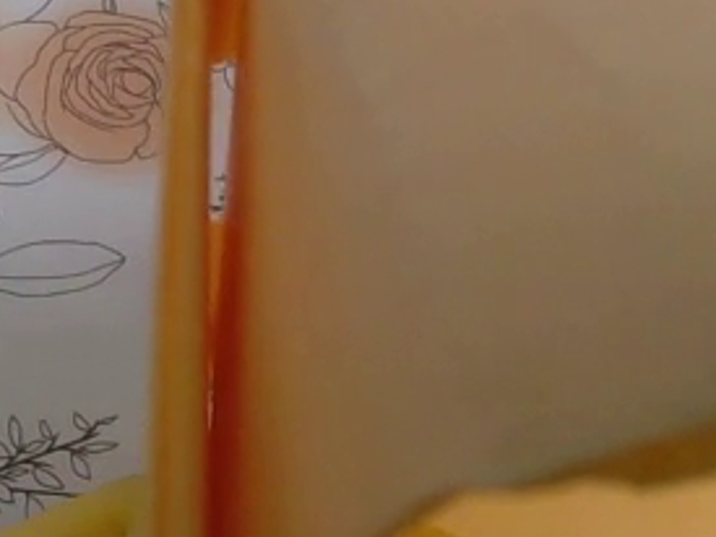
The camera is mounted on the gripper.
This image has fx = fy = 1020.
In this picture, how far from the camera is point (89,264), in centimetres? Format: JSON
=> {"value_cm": 14.5}
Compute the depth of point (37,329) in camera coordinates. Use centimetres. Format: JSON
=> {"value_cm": 14.1}
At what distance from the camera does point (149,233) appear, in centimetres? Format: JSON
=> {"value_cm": 14.8}
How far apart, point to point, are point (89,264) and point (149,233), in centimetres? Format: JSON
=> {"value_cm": 1.0}
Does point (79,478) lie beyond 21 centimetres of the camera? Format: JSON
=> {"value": false}
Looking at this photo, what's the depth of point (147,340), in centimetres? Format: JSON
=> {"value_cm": 14.4}
